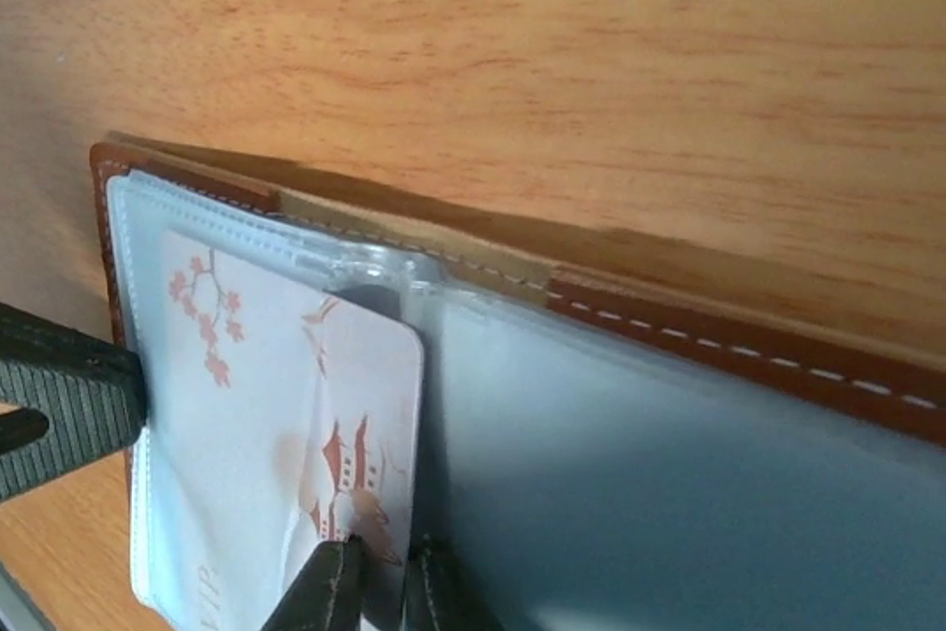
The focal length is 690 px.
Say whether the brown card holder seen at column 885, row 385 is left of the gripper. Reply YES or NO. NO
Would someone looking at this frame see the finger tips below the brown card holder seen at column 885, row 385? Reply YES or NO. YES
